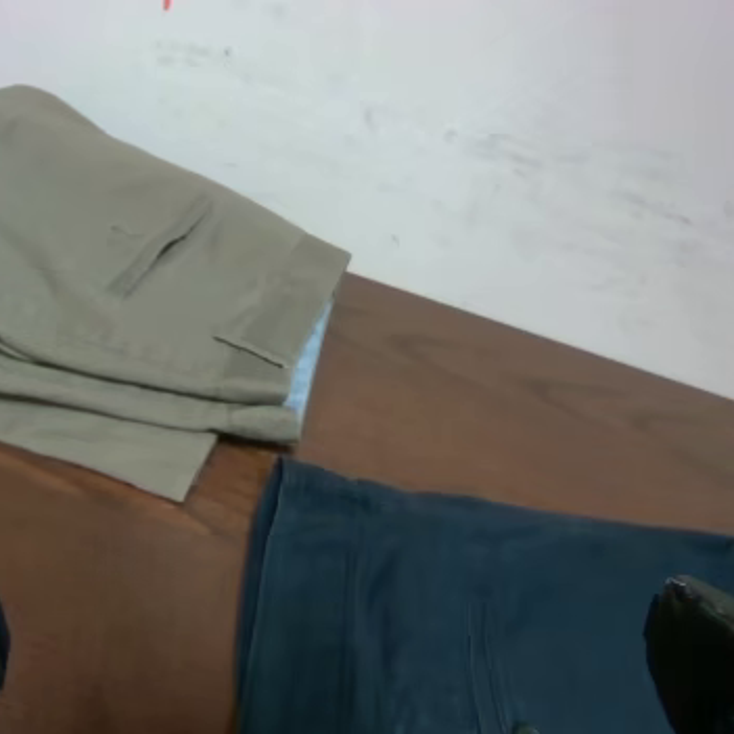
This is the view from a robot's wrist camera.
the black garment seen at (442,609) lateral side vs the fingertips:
right
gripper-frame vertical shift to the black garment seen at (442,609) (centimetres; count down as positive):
16.6
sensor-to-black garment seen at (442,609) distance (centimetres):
31.9
